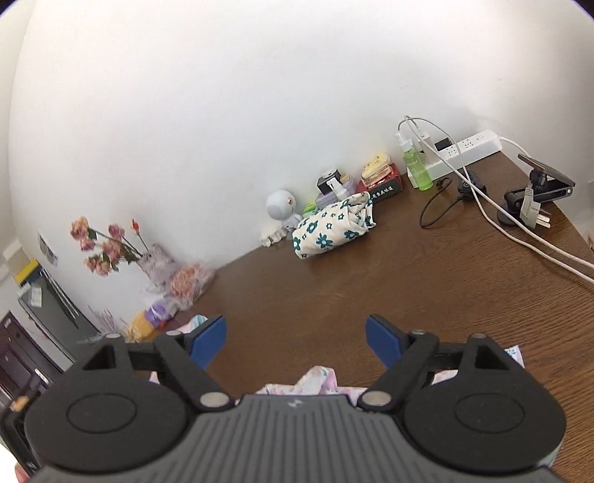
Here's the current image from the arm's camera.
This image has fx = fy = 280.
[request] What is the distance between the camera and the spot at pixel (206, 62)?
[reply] 59.9 cm.
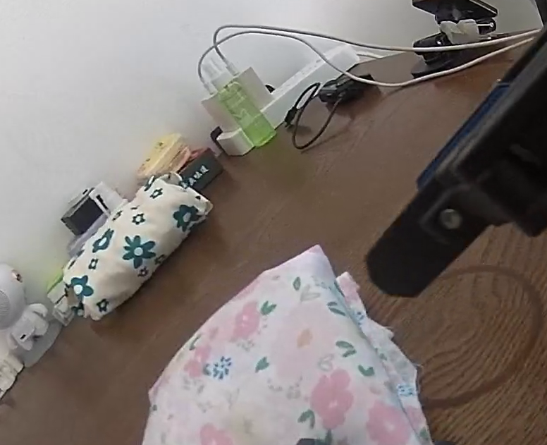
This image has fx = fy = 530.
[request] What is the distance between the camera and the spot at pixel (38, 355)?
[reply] 62.1 cm.
